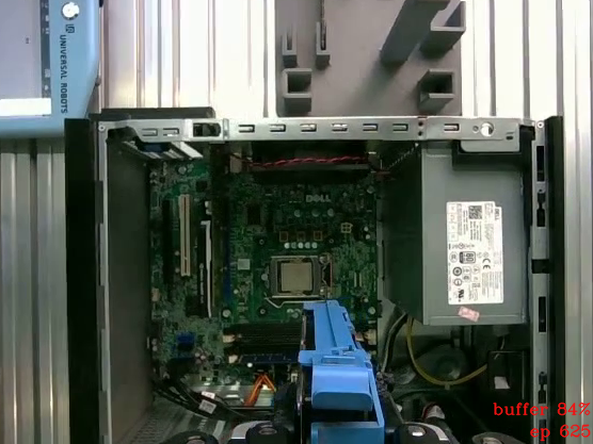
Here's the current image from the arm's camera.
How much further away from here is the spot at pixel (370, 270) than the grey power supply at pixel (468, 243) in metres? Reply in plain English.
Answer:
The distance from the camera to the spot at pixel (370, 270) exceeds that to the grey power supply at pixel (468, 243) by 0.139 m.
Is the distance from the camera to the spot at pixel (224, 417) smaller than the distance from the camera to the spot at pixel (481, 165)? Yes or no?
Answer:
No
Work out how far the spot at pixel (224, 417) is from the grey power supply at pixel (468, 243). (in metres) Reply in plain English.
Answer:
In the real scene, the spot at pixel (224, 417) and the grey power supply at pixel (468, 243) are separated by 0.269 m, point to point.
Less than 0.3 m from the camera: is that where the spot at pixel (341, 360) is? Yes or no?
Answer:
Yes
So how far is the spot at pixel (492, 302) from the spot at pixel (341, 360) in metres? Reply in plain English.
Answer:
The spot at pixel (341, 360) lies at a distance from the spot at pixel (492, 302) of about 0.210 m.
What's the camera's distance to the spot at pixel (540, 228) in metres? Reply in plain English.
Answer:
The camera is separated from the spot at pixel (540, 228) by 0.306 m.
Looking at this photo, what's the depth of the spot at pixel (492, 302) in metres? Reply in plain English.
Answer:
The spot at pixel (492, 302) appears at a camera distance of 0.313 m.
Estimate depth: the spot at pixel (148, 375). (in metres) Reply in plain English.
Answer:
The estimated depth of the spot at pixel (148, 375) from the camera is 0.436 m.
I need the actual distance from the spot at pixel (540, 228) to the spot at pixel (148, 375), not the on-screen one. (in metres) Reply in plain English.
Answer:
The segment joining the spot at pixel (540, 228) and the spot at pixel (148, 375) has a length of 0.390 m.
